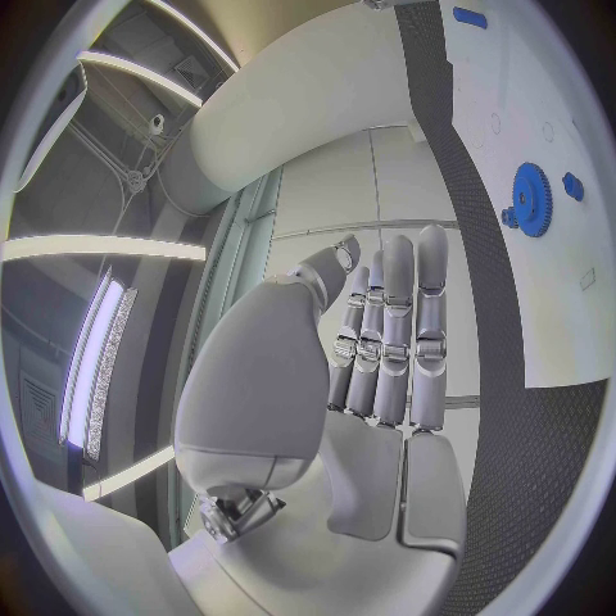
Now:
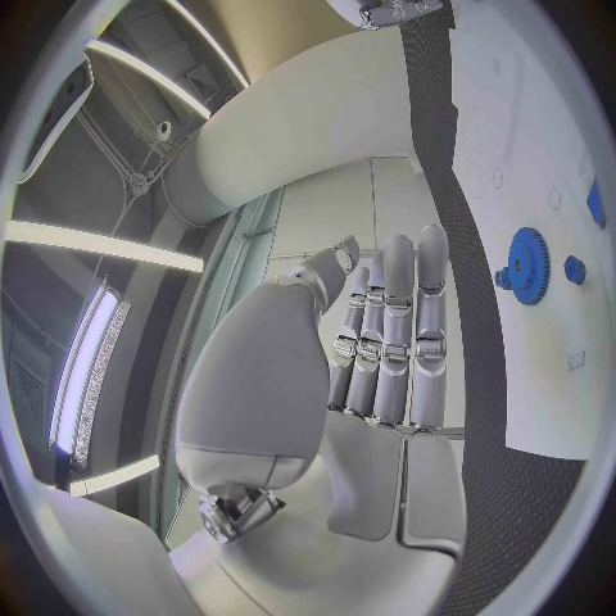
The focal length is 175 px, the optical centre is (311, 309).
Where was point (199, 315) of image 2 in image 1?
[205, 303]
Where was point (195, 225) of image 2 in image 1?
[195, 215]
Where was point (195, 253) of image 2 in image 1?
[198, 242]
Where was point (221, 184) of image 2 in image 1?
[219, 170]
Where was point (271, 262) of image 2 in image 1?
[274, 243]
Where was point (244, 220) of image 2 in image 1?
[244, 204]
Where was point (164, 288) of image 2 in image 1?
[170, 279]
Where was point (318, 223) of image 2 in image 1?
[320, 200]
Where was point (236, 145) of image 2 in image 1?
[232, 129]
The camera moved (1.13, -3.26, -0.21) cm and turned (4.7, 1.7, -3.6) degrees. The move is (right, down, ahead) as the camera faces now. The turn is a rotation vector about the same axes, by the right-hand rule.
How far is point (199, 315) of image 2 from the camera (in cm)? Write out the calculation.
In image 1: (205, 303)
Lens distortion: too large to triangulate
Depth ≈ 146.9 cm
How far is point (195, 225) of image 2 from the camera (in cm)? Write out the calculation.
In image 1: (195, 215)
Lens distortion: too large to triangulate
Depth ≈ 169.7 cm
